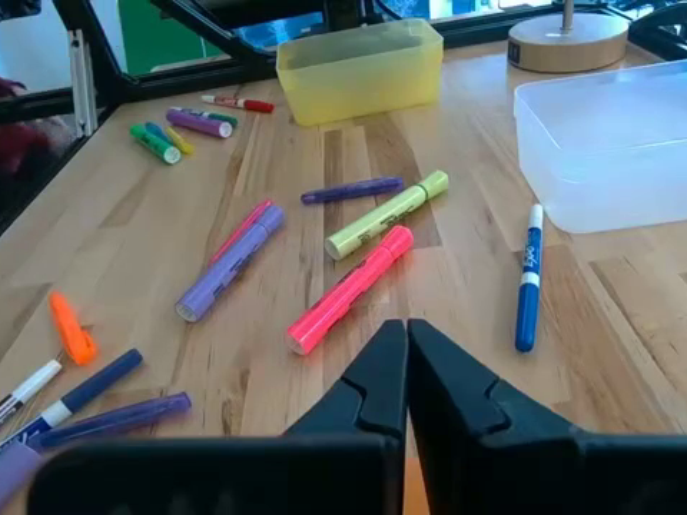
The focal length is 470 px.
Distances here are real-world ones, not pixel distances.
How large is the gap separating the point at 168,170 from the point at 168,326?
0.816 feet

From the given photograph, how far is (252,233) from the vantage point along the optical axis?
36.0 cm

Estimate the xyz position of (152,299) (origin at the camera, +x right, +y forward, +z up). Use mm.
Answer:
(-139, 343, -31)

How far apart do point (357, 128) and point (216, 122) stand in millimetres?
170

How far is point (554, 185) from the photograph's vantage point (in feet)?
1.01

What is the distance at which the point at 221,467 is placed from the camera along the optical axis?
0.04 metres

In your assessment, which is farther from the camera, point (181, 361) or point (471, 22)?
point (471, 22)

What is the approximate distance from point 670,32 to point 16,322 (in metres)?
0.75

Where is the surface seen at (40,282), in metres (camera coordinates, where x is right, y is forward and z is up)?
(-0.245, 0.384, -0.020)

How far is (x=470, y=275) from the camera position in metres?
0.30

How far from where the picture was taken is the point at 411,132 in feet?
1.58

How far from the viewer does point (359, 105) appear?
1.751 feet

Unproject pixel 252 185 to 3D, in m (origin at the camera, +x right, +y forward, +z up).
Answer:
(-0.087, 0.452, 0.070)

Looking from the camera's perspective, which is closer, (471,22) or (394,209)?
(394,209)

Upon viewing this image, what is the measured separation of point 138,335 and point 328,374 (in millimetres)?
140

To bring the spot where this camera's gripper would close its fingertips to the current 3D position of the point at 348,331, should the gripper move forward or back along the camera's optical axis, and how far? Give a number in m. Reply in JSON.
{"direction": "forward", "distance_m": 0.178}

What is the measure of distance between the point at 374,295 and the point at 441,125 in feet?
0.85

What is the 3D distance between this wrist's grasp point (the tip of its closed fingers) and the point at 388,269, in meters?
0.22

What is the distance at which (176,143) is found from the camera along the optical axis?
547 millimetres

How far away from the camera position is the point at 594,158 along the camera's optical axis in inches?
10.67

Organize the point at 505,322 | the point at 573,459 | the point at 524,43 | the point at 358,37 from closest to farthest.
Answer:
the point at 573,459, the point at 505,322, the point at 524,43, the point at 358,37

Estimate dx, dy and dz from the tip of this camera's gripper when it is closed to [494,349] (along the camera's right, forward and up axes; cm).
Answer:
(6.9, 14.8, -3.4)

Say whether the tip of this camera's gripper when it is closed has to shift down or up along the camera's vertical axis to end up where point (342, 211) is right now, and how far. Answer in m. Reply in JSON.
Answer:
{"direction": "up", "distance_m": 0.057}

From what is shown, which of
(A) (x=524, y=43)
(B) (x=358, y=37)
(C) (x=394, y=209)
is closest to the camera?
(C) (x=394, y=209)

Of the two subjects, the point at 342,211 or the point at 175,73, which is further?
the point at 175,73

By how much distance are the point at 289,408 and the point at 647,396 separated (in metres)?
0.18

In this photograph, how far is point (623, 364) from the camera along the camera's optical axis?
0.769ft
